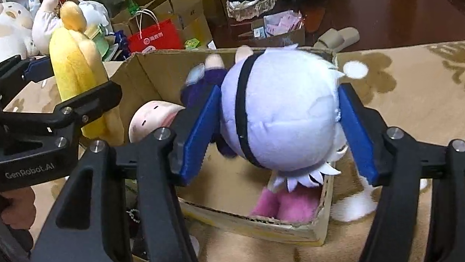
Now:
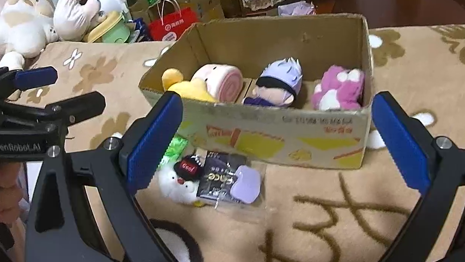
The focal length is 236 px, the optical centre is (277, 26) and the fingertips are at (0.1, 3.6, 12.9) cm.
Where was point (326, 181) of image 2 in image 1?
[278, 258]
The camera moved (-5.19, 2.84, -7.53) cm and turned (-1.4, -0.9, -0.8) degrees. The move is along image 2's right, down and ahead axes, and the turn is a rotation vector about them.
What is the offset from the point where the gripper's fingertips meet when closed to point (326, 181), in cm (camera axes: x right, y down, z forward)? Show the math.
Same point in image 1: (278, 258)
Lens distortion: too large to triangulate
Depth ≈ 20.7 cm
Right of the camera ≈ 5.2 cm
Down from the camera ≈ 16.4 cm
From the fingertips = (right, down, depth) − fingertips = (5.2, 16.4, 20.7) − (0.1, 3.6, 12.9) = (5.1, 12.8, 7.8) cm
Between the fingers? no
